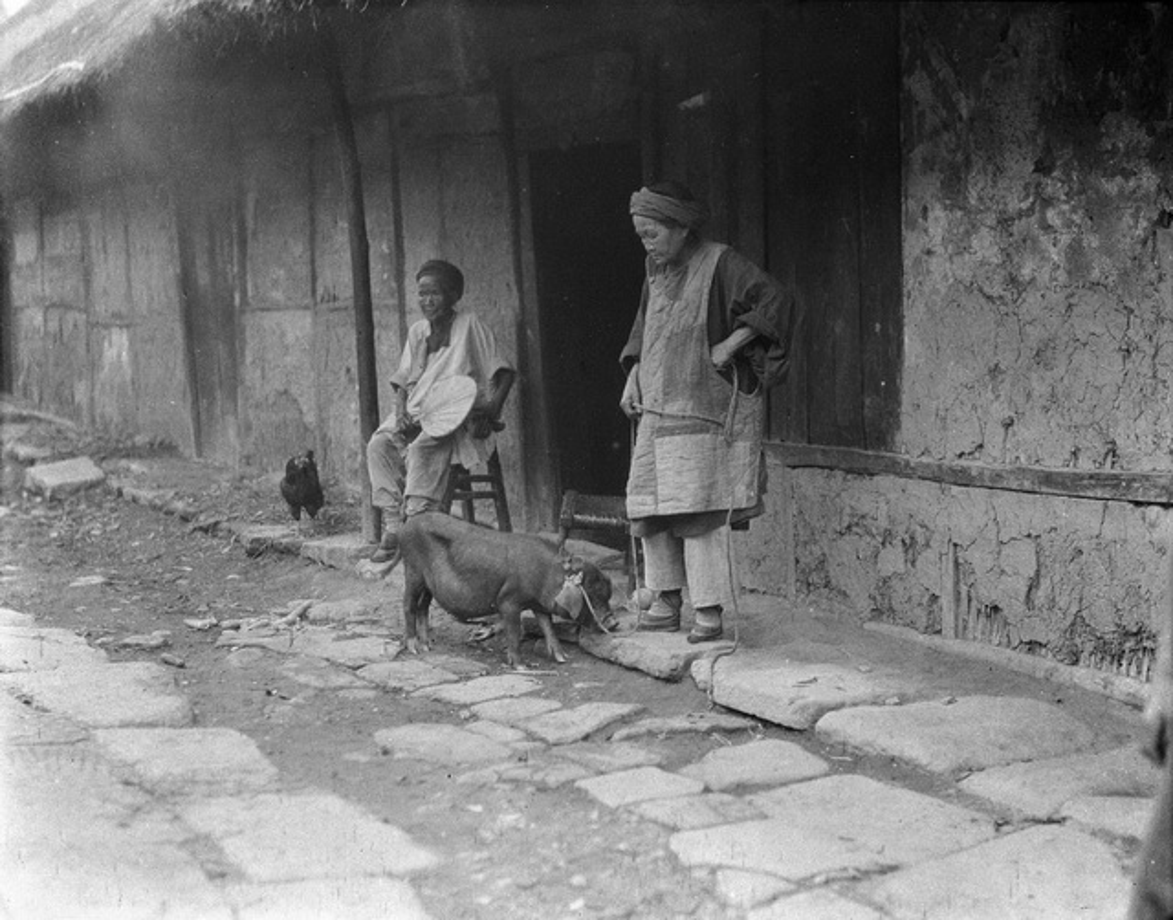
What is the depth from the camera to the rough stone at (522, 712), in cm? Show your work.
Edges: (472, 712), (562, 706)
Real span across the view ~ 31.6 cm
Span in pixels = sqrt((562 - 472)**2 + (712 - 706)**2) = 90 px
Focal length ~ 1510 px
Depth = focal length * real span / span in pixels = 1510 * 31.6 / 90 = 530.2 cm
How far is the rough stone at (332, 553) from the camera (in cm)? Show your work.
Edges: (300, 556), (374, 548)
Real span across the view ~ 40.0 cm
Span in pixels = sqrt((374 - 300)**2 + (556 - 548)**2) = 74 px
Depth = focal length * real span / span in pixels = 1510 * 40.0 / 74 = 816.2 cm
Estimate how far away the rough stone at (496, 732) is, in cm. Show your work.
Edges: (468, 722), (528, 742)
Real span across the view ~ 20.9 cm
Span in pixels = sqrt((528 - 468)**2 + (742 - 722)**2) = 63 px
Depth = focal length * real span / span in pixels = 1510 * 20.9 / 63 = 500.9 cm
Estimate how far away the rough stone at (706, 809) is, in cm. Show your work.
Edges: (633, 809), (763, 817)
Real span across the view ~ 35.4 cm
Span in pixels = sqrt((763 - 633)**2 + (817 - 809)**2) = 130 px
Depth = focal length * real span / span in pixels = 1510 * 35.4 / 130 = 411.2 cm
